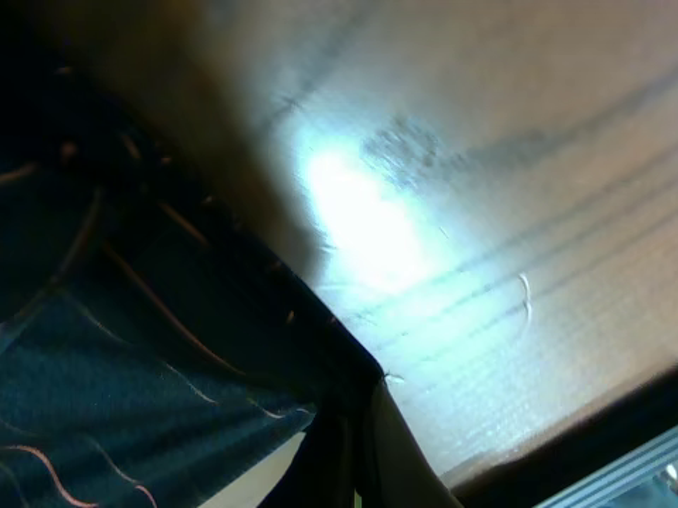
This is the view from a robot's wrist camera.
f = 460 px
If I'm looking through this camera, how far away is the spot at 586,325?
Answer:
6.3 in
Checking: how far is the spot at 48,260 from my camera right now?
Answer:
3.2 in
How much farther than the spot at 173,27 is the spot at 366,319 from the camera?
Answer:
2.2 in
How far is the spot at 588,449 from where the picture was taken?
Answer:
8.6 in
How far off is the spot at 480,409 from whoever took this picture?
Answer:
7.1 in
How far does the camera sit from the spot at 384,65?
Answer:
3.3 in
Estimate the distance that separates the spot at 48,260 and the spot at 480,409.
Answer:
6.2 in
